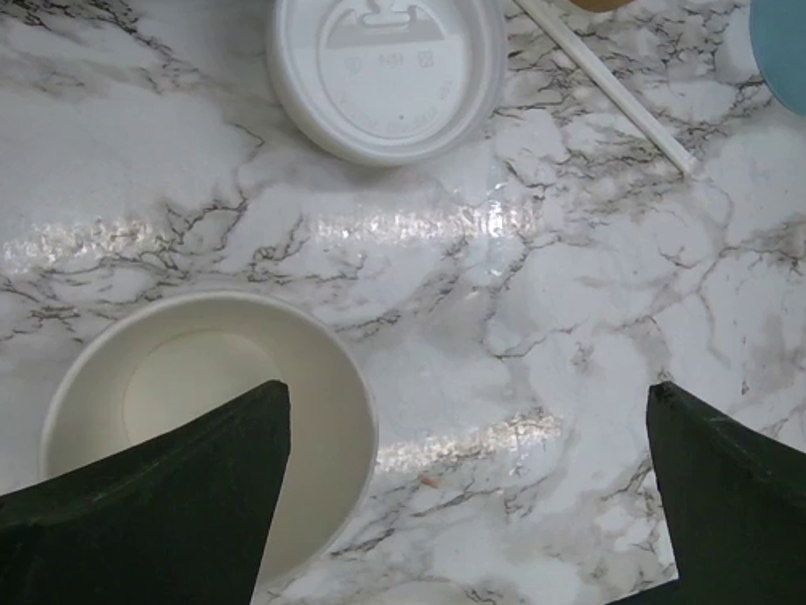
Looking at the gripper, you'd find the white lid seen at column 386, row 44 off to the left in this shot.
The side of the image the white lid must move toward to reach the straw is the right.
